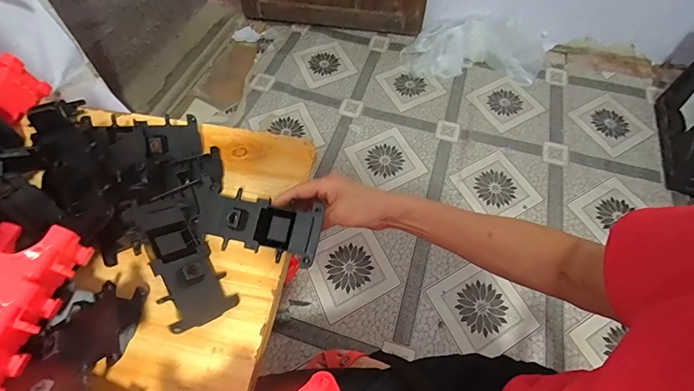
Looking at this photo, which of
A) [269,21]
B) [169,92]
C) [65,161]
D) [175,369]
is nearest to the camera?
[175,369]

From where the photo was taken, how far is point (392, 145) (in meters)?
1.225

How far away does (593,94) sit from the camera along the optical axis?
133.7 centimetres

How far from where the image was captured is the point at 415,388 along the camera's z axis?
0.451 m

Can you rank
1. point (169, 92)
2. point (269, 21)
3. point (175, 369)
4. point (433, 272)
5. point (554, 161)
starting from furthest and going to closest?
point (269, 21)
point (169, 92)
point (554, 161)
point (433, 272)
point (175, 369)

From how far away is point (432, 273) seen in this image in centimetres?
98.3

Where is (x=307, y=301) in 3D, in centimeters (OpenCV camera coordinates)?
(-10.4, 27.9, 94.1)

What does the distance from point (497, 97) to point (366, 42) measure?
59.0cm

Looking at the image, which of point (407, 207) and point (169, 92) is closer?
point (407, 207)

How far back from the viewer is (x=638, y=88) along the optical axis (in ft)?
4.380

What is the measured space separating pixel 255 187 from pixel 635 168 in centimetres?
127.2

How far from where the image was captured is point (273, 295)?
16.01 inches

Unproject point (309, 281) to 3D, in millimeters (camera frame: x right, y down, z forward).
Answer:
(-101, 234, 970)

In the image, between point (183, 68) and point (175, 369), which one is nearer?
point (175, 369)

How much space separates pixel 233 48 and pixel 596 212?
1429mm

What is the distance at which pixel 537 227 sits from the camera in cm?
40.0

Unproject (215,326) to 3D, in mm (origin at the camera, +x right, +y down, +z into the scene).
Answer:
(-142, 142, 387)

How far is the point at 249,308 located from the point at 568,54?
5.149 feet

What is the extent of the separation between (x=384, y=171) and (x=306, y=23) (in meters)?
0.804

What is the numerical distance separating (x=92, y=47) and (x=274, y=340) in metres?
1.415

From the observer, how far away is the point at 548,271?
0.383 m

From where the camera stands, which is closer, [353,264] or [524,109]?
[353,264]

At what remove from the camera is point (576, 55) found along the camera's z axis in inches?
55.24
